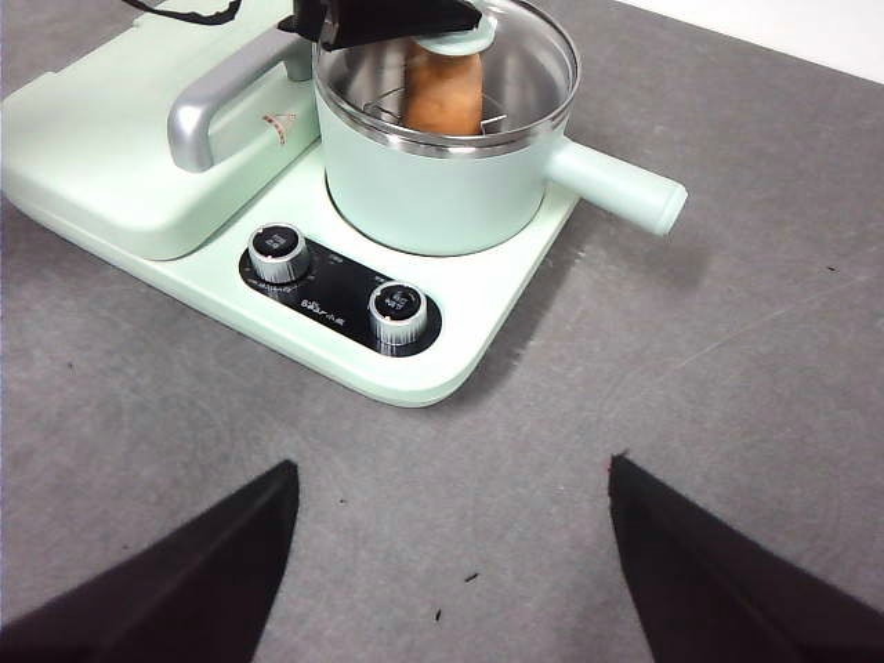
Measured at the fingertips, my distance to the potatoes at (442, 93) is 291 mm.
